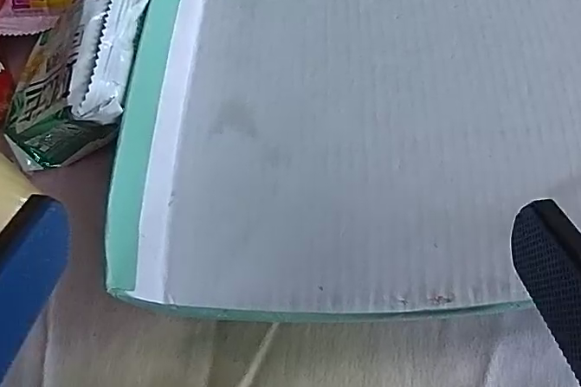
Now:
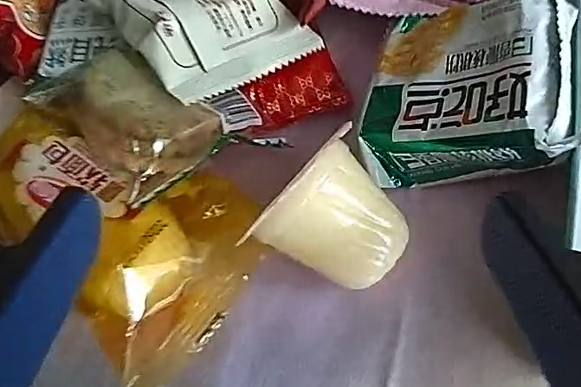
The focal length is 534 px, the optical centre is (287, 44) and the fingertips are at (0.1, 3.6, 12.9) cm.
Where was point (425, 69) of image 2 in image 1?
[37, 72]
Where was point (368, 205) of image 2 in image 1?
[1, 184]
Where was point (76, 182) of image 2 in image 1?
out of view
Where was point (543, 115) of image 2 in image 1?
[82, 92]
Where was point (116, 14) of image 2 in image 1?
out of view
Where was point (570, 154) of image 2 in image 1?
[119, 120]
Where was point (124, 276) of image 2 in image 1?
out of view
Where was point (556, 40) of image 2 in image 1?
[102, 28]
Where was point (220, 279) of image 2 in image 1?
out of view
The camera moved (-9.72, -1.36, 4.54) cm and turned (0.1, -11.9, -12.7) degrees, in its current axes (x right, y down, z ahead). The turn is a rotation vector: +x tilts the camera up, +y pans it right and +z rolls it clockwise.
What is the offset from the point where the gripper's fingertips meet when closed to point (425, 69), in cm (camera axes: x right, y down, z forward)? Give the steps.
In image 1: (37, 72)
Lens distortion: too large to triangulate
Depth ~ 15.8 cm
Right of the camera = (x - centre x) * depth / focal length = (425 - 287) * 15.8 / 534 = 4.1 cm
Down from the camera = (y - centre y) * depth / focal length = (69 - 44) * 15.8 / 534 = 0.7 cm
Offset = (right, down, depth) - fingertips = (4.1, 0.7, 15.8) - (0.1, 3.6, 12.9) = (4.0, -2.9, 2.9) cm
Between the fingers? no
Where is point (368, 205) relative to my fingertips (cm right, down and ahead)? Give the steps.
In image 1: (1, 184)
Lens distortion: too large to triangulate
Depth ~ 13.8 cm
Right of the camera ~ 2.2 cm
Down from the camera ~ 4.3 cm
Offset = (right, down, depth) - fingertips = (2.2, 4.3, 13.8) - (0.1, 3.6, 12.9) = (2.1, 0.7, 0.9) cm
Between the fingers? maybe
